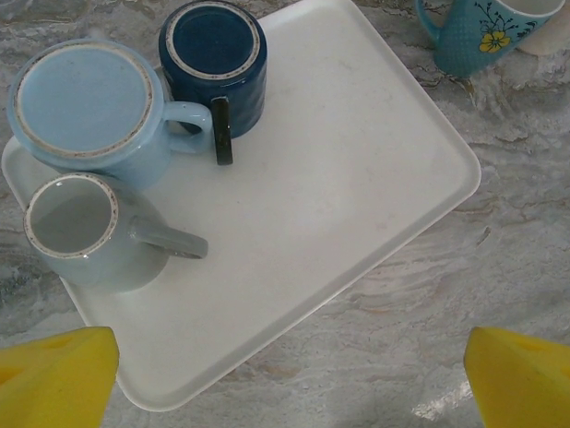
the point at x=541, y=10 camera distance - 0.319 metres
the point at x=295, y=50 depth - 0.380 metres
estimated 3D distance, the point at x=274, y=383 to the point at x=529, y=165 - 0.344 metres
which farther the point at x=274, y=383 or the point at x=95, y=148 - the point at x=274, y=383
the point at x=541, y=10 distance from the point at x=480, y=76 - 0.091 metres
